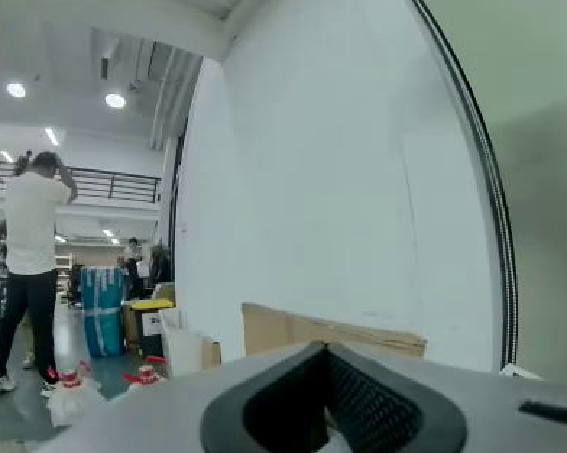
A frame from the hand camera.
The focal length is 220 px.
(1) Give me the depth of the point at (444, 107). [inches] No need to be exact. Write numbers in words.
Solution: Nine inches
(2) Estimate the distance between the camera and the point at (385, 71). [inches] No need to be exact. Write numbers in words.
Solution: Thirteen inches
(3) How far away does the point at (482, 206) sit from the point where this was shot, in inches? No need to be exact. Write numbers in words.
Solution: Eight inches
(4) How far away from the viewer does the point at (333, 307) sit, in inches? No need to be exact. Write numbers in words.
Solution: Sixteen inches
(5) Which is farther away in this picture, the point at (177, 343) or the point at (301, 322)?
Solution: The point at (177, 343)
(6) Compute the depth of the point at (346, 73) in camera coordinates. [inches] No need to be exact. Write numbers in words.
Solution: Seventeen inches
